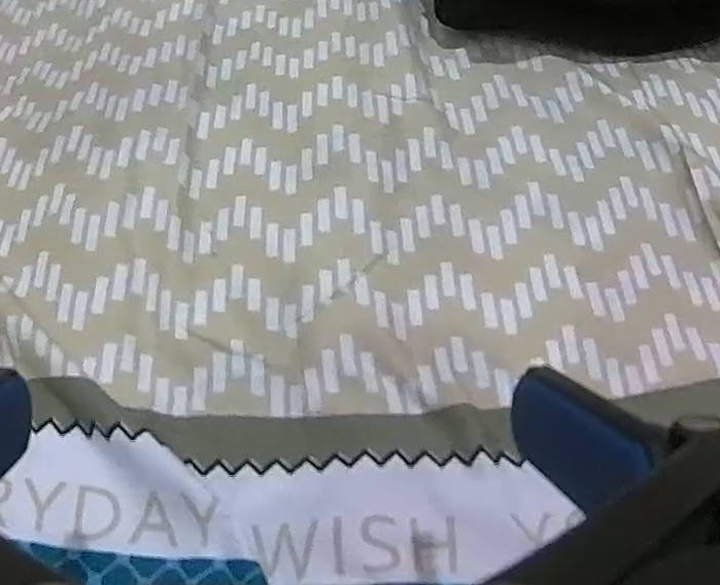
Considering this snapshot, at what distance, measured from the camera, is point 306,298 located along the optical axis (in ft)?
0.900

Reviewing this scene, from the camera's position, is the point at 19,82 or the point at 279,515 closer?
the point at 279,515

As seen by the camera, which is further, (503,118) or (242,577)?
(503,118)

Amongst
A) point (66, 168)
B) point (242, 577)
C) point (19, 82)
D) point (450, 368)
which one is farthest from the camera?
point (19, 82)

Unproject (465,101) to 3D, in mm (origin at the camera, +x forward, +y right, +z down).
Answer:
(334, 48, -84)

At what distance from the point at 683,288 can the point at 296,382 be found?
0.147 metres

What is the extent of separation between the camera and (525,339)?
266 mm

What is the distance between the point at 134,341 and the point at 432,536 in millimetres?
121

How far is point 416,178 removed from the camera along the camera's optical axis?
12.18 inches

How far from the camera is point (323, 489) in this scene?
0.235m

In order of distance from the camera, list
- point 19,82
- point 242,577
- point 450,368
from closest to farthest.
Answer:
1. point 242,577
2. point 450,368
3. point 19,82

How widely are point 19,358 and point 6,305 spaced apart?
0.074 ft

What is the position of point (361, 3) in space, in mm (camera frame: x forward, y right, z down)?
(366, 2, -143)

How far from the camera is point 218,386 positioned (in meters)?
0.257

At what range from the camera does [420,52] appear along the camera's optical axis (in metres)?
0.349

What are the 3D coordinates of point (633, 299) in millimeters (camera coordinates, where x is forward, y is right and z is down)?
(271, 101, 4)

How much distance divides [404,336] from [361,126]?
10.0 cm

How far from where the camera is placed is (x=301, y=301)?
274 millimetres

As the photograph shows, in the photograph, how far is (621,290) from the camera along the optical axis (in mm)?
274

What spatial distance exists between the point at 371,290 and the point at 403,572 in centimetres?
10.2

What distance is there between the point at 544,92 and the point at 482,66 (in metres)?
0.032

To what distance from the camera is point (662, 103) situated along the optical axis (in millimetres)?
327
